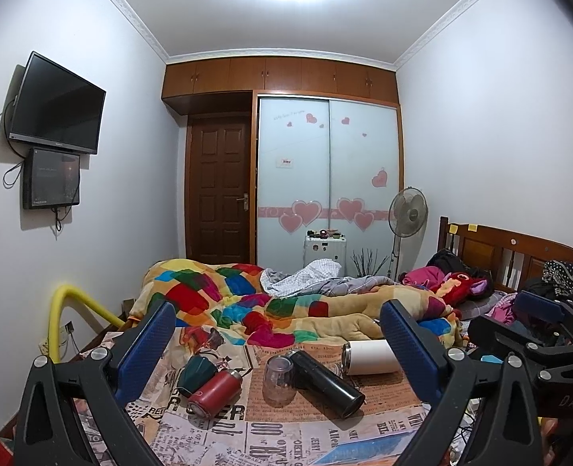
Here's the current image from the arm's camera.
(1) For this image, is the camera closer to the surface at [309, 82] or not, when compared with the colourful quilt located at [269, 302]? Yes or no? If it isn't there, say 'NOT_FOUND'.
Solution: No.
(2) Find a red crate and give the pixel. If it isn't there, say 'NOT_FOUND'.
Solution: NOT_FOUND
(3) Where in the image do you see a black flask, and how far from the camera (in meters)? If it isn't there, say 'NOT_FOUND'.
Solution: [325, 382], 0.416 meters
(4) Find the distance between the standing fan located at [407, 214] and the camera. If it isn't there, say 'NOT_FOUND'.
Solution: About 1.861 meters.
